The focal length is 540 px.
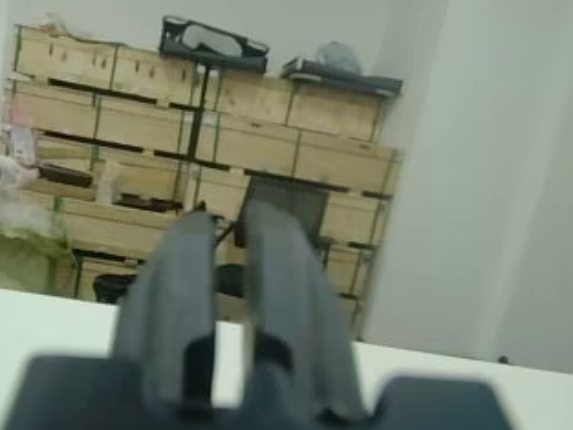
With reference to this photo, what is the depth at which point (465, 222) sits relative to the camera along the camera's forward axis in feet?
8.654

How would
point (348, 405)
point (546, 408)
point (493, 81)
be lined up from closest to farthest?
1. point (348, 405)
2. point (546, 408)
3. point (493, 81)

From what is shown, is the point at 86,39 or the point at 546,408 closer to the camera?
the point at 546,408

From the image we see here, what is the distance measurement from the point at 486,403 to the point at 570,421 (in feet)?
2.009

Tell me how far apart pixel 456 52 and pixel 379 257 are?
967 mm

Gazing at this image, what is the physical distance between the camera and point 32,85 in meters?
2.599

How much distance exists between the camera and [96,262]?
8.406 feet

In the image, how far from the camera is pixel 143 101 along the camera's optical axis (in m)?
2.682

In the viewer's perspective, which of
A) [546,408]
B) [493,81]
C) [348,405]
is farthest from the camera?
[493,81]

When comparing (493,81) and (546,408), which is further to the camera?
(493,81)

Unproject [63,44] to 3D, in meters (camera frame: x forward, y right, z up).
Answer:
(2.618, -1.089, 0.831)

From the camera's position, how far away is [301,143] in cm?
267.2

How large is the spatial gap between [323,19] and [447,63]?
833 millimetres

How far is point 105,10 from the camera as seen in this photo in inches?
113.32

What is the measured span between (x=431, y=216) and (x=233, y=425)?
2.652 metres

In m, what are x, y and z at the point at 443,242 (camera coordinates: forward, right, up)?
(2.637, 0.732, -0.135)

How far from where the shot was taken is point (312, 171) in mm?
2674

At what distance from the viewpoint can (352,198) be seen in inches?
105.42

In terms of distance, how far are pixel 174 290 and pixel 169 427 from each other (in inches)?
1.29

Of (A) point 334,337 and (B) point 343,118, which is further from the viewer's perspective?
(B) point 343,118

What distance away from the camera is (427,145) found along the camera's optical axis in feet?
8.401

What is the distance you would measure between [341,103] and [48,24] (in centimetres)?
152.3

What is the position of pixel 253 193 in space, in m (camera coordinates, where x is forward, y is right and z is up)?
(2.466, -0.151, 0.098)
